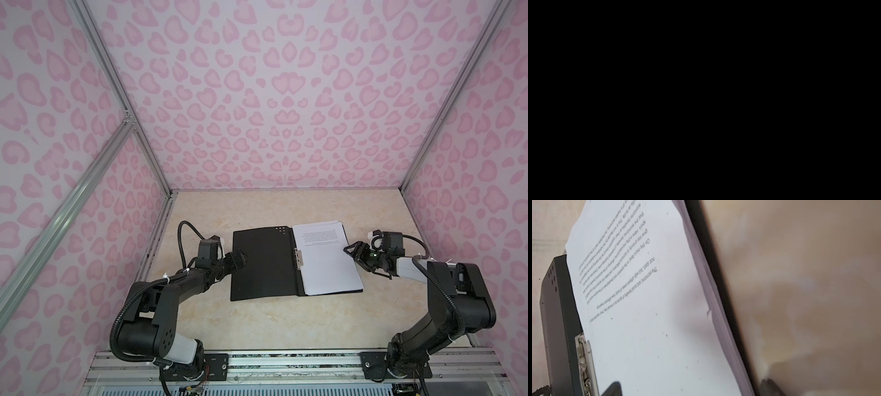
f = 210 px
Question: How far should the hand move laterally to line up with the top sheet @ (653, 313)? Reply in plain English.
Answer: 2.4 cm to the left to line up with the top sheet @ (653, 313).

